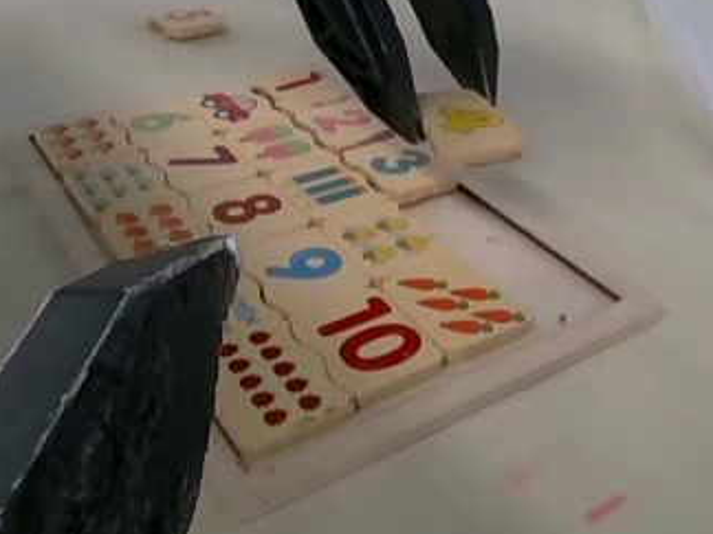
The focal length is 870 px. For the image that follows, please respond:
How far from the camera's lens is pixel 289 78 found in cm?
35.2

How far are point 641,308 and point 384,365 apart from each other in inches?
3.04

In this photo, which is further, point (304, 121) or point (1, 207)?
point (304, 121)

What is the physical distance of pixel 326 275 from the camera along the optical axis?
24.3cm

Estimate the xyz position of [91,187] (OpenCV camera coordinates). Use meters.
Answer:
(-0.085, -0.026, 0.286)

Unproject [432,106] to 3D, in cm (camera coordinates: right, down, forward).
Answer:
(2.3, -4.9, 25.9)

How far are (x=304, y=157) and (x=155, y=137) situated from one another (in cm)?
5.7

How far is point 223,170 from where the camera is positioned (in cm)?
29.4

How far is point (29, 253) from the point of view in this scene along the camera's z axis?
0.266 metres

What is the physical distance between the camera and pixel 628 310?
0.235m

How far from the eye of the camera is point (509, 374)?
0.215m

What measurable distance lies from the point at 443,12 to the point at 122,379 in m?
0.217

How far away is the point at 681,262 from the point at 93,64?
0.874ft

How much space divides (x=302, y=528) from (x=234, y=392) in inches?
1.56

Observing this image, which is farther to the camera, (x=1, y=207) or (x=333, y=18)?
(x=1, y=207)

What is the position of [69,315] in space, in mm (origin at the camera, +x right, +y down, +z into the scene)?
(-24, 4, 76)

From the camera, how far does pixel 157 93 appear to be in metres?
0.361

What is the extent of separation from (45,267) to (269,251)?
0.065 metres

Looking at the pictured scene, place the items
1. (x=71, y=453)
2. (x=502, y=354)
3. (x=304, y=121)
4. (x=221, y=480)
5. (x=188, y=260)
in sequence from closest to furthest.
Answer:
(x=71, y=453), (x=188, y=260), (x=221, y=480), (x=502, y=354), (x=304, y=121)

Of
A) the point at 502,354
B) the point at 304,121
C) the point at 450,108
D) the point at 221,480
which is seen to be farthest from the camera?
the point at 304,121

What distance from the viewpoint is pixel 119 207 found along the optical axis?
0.906ft

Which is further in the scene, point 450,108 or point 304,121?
point 304,121

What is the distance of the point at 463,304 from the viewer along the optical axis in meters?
0.233
